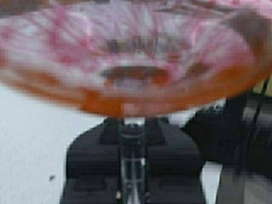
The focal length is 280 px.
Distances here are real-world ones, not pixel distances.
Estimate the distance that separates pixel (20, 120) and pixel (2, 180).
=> 19.0 cm or so.
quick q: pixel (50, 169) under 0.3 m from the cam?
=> No
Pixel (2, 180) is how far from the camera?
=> Depth: 44.5 cm.
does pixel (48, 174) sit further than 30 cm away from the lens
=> Yes
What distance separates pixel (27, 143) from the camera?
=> The depth is 53.8 cm.
